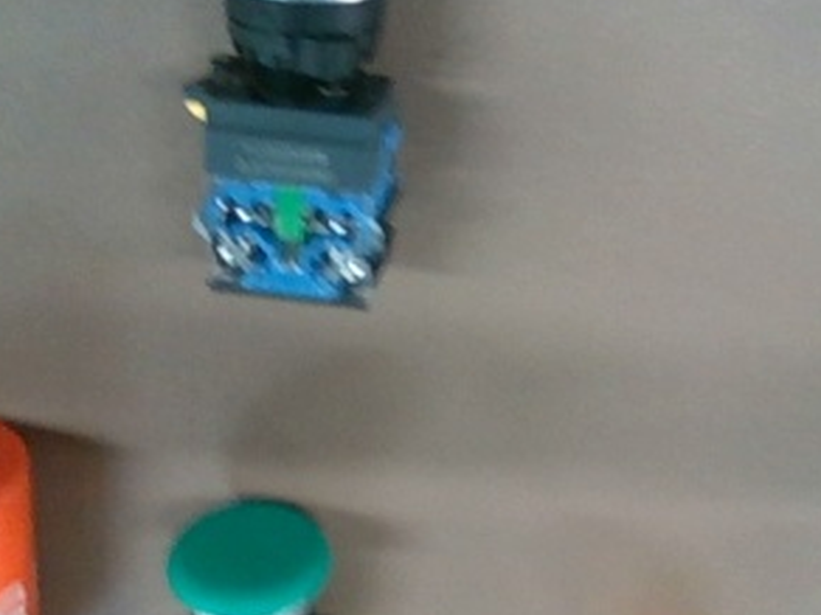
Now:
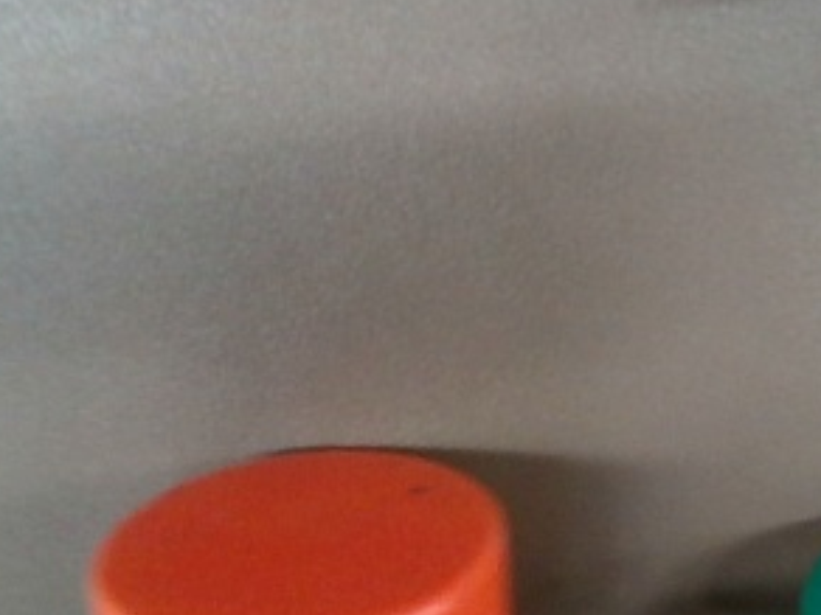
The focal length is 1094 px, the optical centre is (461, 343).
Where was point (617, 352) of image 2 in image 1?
[116, 399]
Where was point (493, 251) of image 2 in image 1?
[58, 342]
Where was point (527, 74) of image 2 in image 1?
[78, 269]
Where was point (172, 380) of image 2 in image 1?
out of view
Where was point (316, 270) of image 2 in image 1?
out of view
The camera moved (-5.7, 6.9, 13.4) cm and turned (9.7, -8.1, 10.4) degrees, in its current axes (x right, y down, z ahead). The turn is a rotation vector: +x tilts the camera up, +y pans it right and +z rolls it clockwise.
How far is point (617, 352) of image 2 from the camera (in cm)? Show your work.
Same point in image 1: (116, 399)
Lens distortion: small
With the camera's turn undone = (116, 399) rotated by (-9.7, 8.1, -10.4) degrees = (305, 630)
Parallax in x = 305 - 617 = -312 px
Pixels from centre = 305 - 461 = -156 px
Depth = (focal length * move right - pixels from centre * move ahead) / parallax = (1094 * (-5.7) - (-156) * 13.4) / (-312) = (-6235.8 - (-2090.4)) / (-312) = -4145.4 / (-312) = 13.3 cm
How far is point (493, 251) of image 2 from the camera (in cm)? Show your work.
Same point in image 1: (58, 342)
Lens distortion: small
With the camera's turn undone = (58, 342) rotated by (-9.7, 8.1, -10.4) degrees = (242, 583)
Parallax in y = 583 - 251 = 332 px
Pixels from centre = 583 - 343 = 240 px
Depth = (focal length * move down - pixels from centre * move ahead) / parallax = (1094 * 6.9 - 240 * 13.4) / 332 = (7548.6 - 3216) / 332 = 4332.6 / 332 = 13.1 cm
